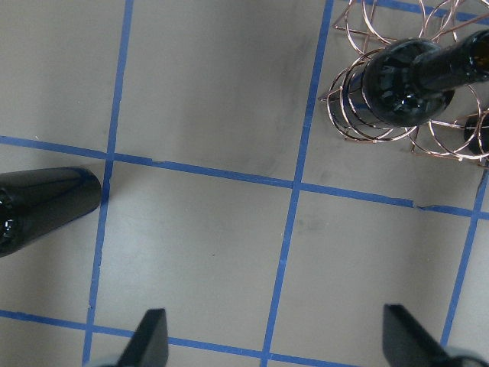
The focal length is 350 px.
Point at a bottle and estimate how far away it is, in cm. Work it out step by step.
Location: (401, 88)
Endpoints: (412, 39), (422, 123)
Apparent size = √((422 − 412)² + (123 − 39)²) = 85 px
Real size ≈ 6.7 cm
Depth = focal length × real size ÷ apparent size = 350 × 6.7 ÷ 85 = 27.6 cm
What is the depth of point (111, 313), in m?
0.483
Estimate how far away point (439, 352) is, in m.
0.111
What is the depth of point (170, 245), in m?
0.471
